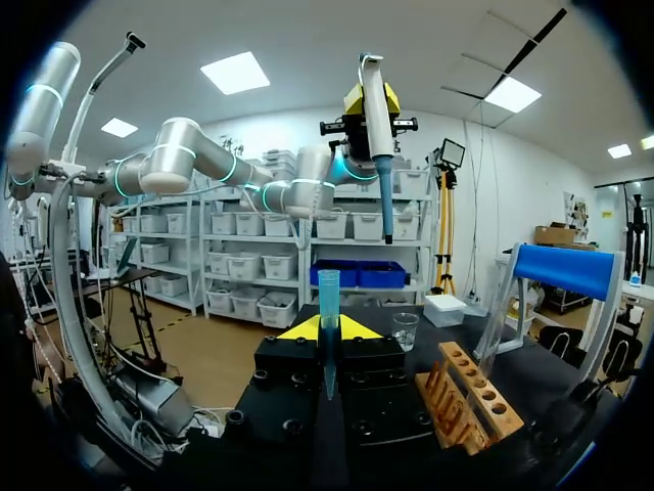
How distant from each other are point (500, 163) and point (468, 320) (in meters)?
2.88

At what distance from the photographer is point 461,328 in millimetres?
523

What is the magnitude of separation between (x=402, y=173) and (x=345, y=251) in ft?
3.47

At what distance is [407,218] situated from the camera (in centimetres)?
177.6

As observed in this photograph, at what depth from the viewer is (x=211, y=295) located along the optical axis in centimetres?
201.0

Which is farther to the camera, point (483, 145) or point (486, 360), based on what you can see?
point (483, 145)

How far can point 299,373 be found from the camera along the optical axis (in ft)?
0.30

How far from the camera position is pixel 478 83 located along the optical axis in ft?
4.64

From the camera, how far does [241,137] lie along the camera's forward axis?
2.52m

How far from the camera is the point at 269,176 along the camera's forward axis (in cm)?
76.6

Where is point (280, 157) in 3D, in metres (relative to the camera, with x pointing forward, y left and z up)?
(1.922, 0.486, 0.782)

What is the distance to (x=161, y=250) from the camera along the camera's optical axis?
92.32 inches

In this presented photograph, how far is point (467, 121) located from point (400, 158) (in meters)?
1.29

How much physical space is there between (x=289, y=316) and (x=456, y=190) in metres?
2.36

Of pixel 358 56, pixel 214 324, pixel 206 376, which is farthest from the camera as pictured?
pixel 214 324

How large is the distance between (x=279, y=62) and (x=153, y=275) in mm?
3078

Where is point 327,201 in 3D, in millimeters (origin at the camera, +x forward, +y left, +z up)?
(477, 9, 85)

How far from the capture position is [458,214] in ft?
7.51

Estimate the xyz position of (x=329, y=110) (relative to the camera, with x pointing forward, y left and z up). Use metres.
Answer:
(2.414, 0.023, 1.632)

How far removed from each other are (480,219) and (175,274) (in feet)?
13.75

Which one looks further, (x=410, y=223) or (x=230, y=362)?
(x=410, y=223)

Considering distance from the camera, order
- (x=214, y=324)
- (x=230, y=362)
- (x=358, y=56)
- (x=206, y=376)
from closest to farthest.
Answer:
(x=206, y=376)
(x=230, y=362)
(x=358, y=56)
(x=214, y=324)

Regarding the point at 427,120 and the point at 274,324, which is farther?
the point at 427,120
